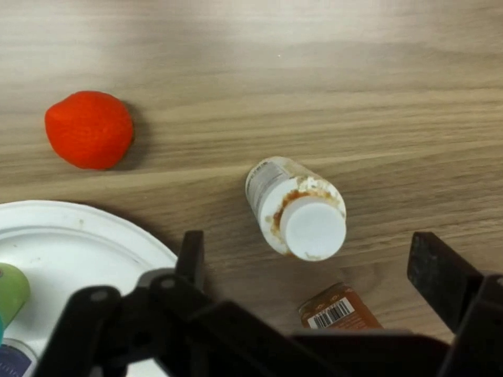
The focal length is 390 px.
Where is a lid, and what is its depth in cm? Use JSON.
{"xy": [311, 220], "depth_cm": 16.5}
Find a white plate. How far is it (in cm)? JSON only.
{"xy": [76, 247], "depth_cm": 25.7}
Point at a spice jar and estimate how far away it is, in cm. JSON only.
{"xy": [295, 201], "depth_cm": 17.3}
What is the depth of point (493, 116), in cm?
25.7
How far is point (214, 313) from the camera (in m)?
0.09
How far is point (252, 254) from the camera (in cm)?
26.9
